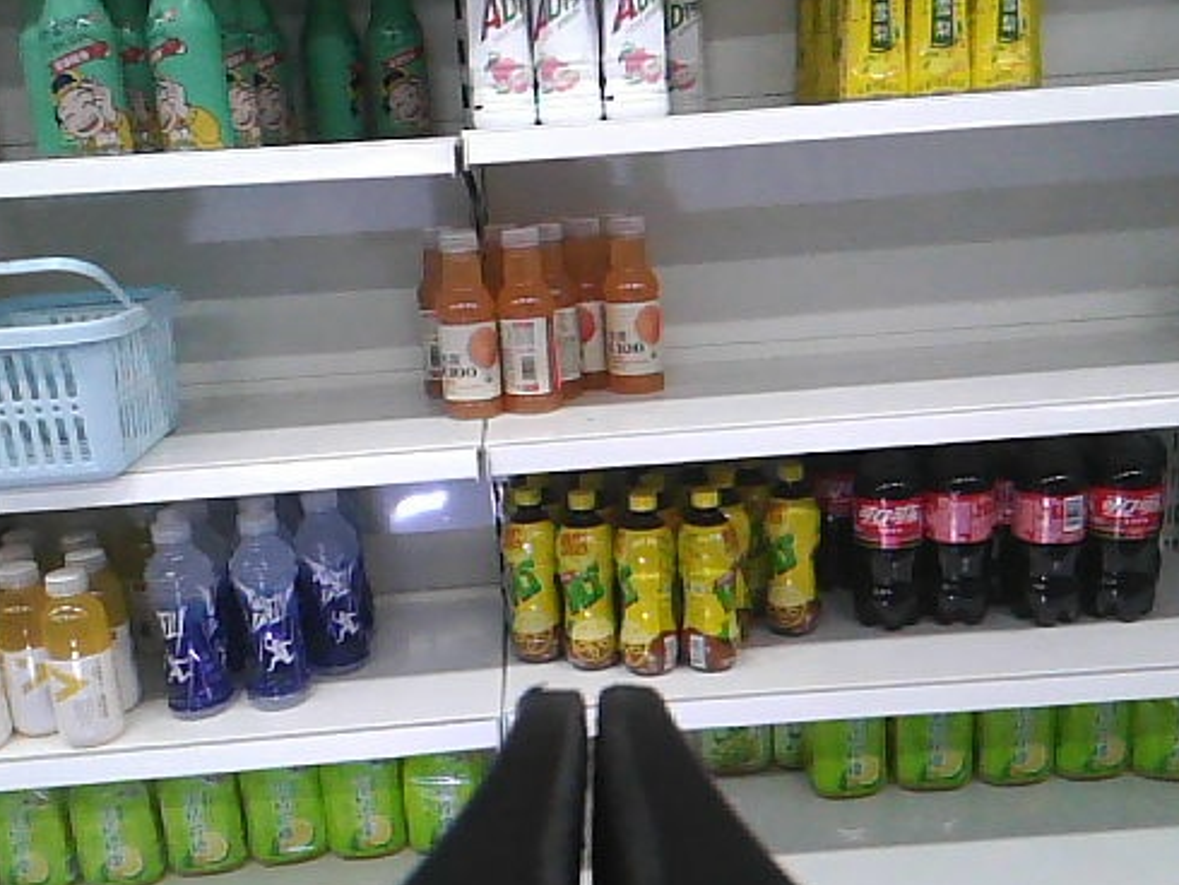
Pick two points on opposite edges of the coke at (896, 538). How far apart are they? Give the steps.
Physical size ≈ 6.3 cm
Endpoints: (855, 538), (920, 538)
Apparent size = 920 − 855 = 65 px
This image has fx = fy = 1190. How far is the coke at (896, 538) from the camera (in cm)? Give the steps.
Distance = focal length × physical size / apparent size = 1190 × 6.3 / 65 = 115.3 cm
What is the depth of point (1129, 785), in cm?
148.8
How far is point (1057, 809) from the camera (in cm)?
144.9
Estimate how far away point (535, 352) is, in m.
1.088
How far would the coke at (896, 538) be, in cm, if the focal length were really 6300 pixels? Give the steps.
Distance = focal length × physical size / apparent size = 6300 × 6.3 / 65 = 610.6 cm
